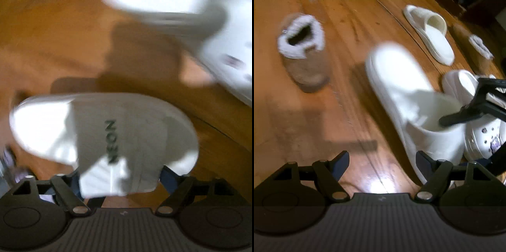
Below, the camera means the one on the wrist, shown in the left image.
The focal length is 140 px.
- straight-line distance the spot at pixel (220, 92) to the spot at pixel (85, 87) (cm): 24
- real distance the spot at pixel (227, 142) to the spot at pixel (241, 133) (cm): 3
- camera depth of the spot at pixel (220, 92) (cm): 17
